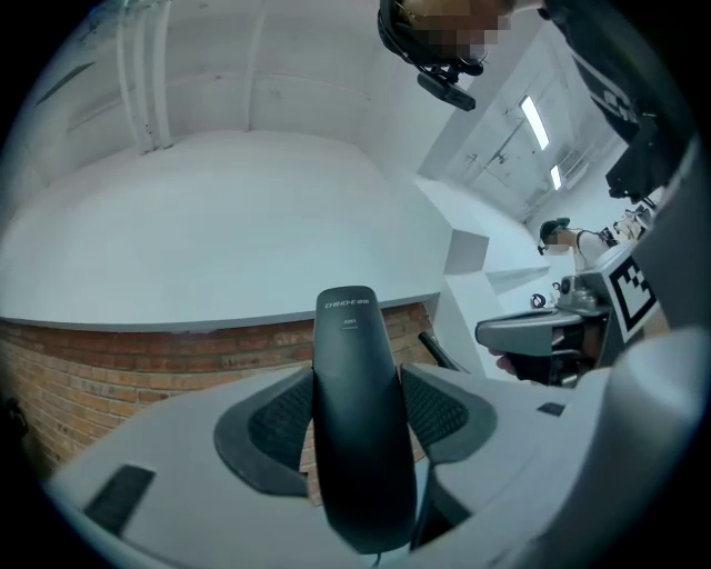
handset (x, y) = x=356, y=333
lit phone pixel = Not in this picture
